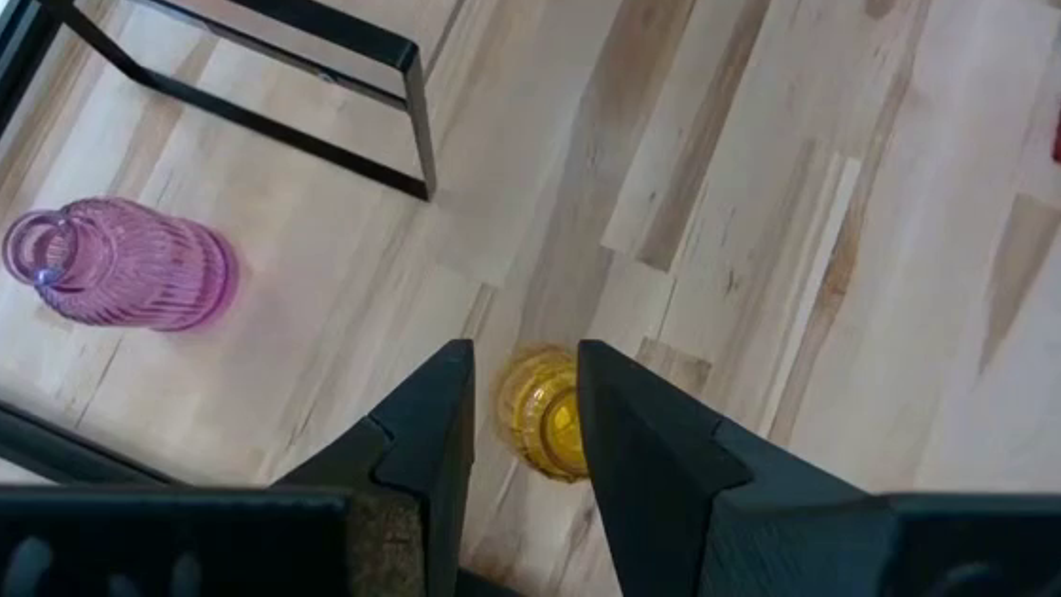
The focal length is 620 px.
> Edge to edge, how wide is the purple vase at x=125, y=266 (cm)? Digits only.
5.7
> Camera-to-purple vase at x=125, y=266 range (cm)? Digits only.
27.1
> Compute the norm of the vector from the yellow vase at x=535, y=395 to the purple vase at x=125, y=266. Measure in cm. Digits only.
19.0
